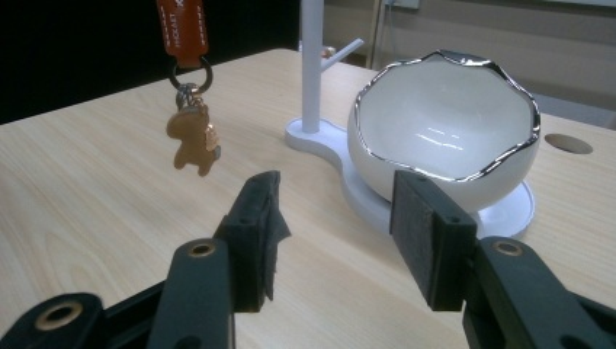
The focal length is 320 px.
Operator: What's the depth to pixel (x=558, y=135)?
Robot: 37.4 centimetres.
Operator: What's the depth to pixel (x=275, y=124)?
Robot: 38.3 centimetres.
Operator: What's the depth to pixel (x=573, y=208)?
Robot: 27.5 centimetres.
